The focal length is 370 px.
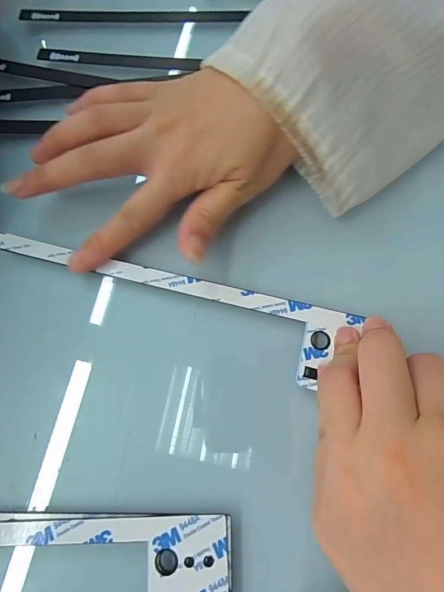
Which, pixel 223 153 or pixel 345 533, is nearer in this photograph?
pixel 345 533

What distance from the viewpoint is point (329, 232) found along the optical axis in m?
0.23

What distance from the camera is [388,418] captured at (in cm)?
13.1

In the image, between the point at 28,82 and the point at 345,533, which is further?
the point at 28,82

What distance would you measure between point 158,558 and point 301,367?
0.11 metres

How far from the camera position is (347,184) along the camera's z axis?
20.5 centimetres

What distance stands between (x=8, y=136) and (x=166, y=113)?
0.409 ft

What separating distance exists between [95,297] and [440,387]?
17.7 centimetres

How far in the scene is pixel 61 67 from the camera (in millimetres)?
272

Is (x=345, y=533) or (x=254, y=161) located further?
(x=254, y=161)

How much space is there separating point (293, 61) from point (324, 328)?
13.4 centimetres

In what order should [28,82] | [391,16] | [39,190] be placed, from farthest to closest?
[28,82] → [39,190] → [391,16]

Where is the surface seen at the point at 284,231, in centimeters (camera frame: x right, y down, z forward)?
(3.9, -4.0, 23.2)

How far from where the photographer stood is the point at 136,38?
0.29 m

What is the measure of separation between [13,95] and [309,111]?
0.21 m

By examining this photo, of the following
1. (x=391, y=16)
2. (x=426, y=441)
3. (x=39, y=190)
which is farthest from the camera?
(x=39, y=190)

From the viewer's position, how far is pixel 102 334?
21.6cm

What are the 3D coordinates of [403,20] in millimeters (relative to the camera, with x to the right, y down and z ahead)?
(87, -132, 181)

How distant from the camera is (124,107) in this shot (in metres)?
0.21

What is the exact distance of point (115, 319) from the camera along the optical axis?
21.9cm

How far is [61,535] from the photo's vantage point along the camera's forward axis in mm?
171

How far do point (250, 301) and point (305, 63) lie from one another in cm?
12.0

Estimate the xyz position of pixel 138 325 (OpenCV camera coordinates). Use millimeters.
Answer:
(-50, 18, 222)
